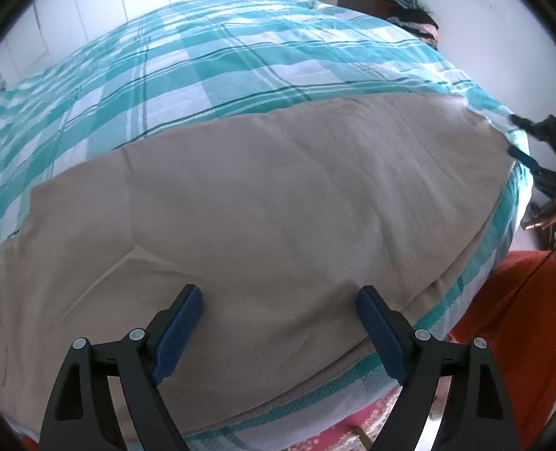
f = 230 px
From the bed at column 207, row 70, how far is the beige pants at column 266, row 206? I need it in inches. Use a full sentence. From the bed at column 207, row 70 to the beige pants at column 266, row 206 it is 10.4 in.
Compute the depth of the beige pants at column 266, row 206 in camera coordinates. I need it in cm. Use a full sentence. The beige pants at column 266, row 206 is at a depth of 14.0 cm.
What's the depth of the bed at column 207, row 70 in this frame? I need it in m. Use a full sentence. In camera coordinates, the bed at column 207, row 70 has a depth of 0.261 m.
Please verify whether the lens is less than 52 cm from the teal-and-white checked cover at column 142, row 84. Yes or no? Yes
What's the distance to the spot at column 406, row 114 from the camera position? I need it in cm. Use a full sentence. The depth of the spot at column 406, row 114 is 20.2 cm.
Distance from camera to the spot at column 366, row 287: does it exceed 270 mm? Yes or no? No
